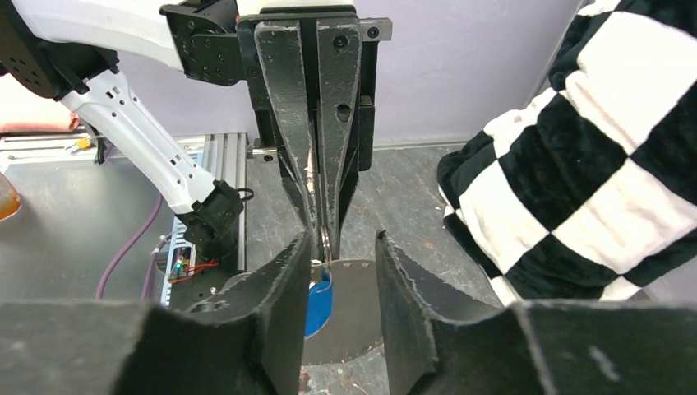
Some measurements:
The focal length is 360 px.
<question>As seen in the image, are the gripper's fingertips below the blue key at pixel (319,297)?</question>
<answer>No.</answer>
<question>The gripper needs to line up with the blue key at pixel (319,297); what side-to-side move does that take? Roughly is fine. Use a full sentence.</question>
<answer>Centering the tool tip on the blue key at pixel (319,297) calls for a sideways translation of 12 mm left.</answer>
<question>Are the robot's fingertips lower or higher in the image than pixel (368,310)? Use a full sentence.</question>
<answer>The robot's fingertips are higher in the image.</answer>
